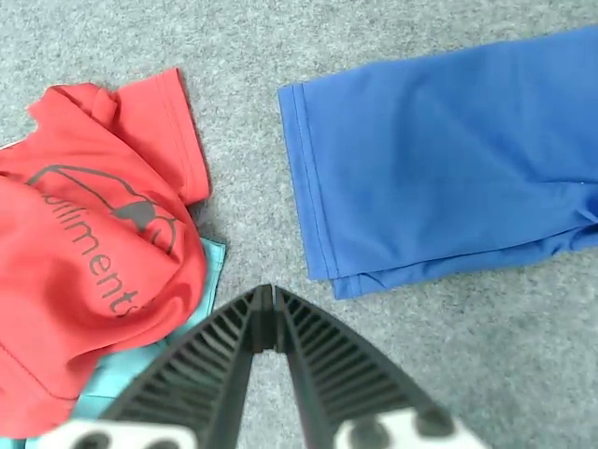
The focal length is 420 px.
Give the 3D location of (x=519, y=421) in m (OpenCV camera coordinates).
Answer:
(0.130, 0.114, 0.243)

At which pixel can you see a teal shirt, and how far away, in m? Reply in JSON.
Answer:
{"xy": [215, 257], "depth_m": 0.269}

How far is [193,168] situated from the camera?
281 millimetres

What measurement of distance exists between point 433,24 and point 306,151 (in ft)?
0.377

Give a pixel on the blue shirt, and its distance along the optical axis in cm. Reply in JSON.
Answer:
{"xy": [440, 178], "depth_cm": 25.7}

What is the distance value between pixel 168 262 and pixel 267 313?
0.425 ft

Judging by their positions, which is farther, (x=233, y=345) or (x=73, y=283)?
(x=73, y=283)

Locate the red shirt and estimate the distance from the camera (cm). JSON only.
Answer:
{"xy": [89, 253], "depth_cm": 22.7}

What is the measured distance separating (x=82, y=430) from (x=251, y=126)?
0.235 m

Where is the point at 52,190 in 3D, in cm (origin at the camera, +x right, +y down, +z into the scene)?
(-13.9, -1.8, 25.0)

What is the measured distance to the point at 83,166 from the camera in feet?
0.862

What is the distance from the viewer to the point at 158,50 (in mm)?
301

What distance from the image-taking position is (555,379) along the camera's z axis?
0.244 metres

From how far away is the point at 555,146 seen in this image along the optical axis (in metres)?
0.255

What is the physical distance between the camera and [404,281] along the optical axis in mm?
254

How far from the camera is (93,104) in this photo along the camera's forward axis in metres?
0.286

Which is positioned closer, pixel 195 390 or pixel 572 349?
pixel 195 390

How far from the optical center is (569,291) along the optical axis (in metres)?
0.250

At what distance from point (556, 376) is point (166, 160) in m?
0.270
